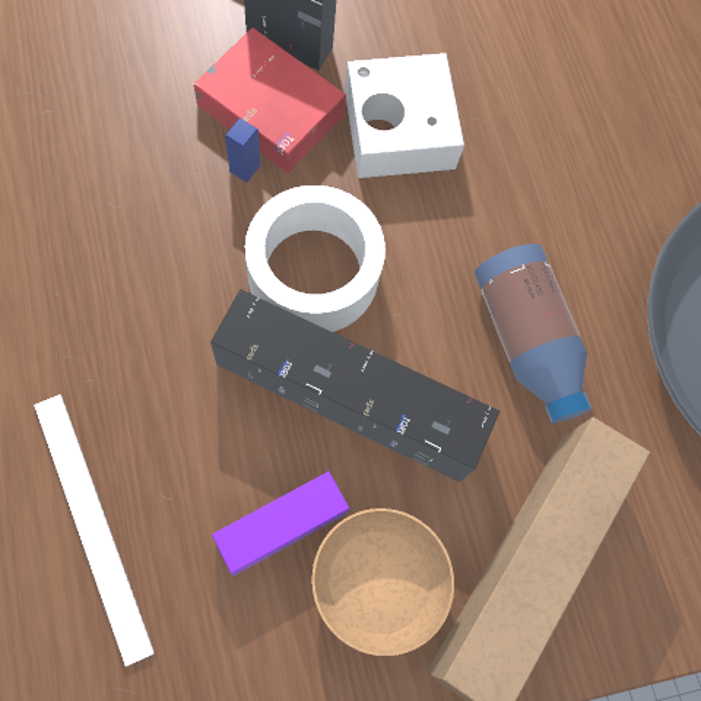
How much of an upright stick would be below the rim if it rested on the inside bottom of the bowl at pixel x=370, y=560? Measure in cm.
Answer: 2.8 centimeters.
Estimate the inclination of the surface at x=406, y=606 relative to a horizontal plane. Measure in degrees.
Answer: 0 degrees.
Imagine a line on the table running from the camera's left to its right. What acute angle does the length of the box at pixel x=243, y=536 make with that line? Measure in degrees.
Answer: 29 degrees.
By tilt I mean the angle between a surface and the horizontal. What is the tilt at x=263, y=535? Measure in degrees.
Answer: 0 degrees.
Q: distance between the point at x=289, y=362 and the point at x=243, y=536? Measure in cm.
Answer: 12.5 centimeters.
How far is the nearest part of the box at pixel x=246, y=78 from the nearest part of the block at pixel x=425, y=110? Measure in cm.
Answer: 0.4 centimeters.
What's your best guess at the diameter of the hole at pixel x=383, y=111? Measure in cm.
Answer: 3.5 centimeters.
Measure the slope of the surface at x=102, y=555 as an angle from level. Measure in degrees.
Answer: 0 degrees.
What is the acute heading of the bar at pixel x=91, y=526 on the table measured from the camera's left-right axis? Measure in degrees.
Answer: 65 degrees.
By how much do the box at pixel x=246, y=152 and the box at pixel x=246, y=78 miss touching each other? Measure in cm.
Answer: 0.9 centimeters.
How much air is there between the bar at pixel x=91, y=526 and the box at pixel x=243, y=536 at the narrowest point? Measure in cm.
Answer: 6.8 centimeters.
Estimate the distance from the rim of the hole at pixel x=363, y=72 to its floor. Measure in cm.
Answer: 0.5 centimeters.
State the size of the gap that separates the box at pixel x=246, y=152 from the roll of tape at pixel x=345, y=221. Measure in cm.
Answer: 4.5 centimeters.
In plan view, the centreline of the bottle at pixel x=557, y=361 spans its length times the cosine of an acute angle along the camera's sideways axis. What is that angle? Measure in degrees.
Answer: 72 degrees.
